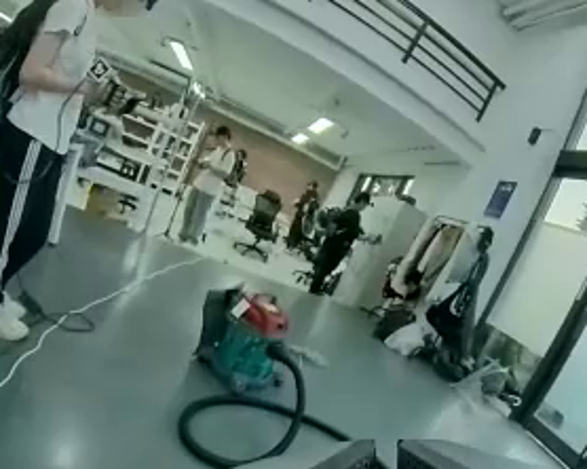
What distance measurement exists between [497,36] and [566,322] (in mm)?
4027

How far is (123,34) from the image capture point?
4.643 metres

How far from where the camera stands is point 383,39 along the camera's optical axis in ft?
10.899

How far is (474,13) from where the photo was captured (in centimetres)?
356.2

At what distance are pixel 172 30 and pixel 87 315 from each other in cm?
410.9

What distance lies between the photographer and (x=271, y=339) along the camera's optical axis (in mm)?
1452

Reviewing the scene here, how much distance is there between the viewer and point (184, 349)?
166.0 centimetres

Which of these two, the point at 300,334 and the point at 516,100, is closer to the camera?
the point at 300,334

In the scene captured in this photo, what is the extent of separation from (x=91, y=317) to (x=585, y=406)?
3368 mm

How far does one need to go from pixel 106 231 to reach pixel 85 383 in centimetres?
212.6

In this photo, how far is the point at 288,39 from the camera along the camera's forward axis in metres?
3.162

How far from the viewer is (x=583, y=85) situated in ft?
8.524

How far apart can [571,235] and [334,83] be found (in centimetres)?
313.3

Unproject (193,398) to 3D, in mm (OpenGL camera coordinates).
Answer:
(-464, -688, -1300)

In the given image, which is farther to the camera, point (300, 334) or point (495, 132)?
point (495, 132)

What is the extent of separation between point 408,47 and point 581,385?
397.8cm

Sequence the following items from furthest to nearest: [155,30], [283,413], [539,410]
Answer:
[155,30] > [539,410] > [283,413]

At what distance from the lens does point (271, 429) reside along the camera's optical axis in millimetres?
1262

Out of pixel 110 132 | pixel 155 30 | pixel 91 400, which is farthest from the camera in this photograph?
pixel 155 30

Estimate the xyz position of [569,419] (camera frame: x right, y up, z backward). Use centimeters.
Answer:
(211.9, -143.4, -163.4)

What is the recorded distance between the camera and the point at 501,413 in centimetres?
218.1

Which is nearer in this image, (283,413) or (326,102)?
(283,413)

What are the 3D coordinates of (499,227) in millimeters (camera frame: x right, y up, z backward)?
(2130, 139, -2914)
